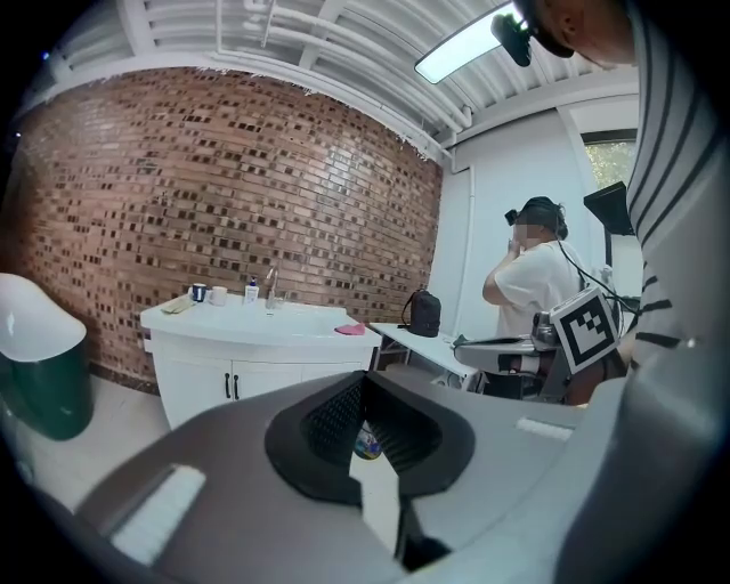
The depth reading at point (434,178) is 1.6 m.
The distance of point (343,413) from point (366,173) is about 1.5 m.
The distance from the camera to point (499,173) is 1.1 m.
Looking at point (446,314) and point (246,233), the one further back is point (446,314).
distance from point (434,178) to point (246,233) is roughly 1.8 m
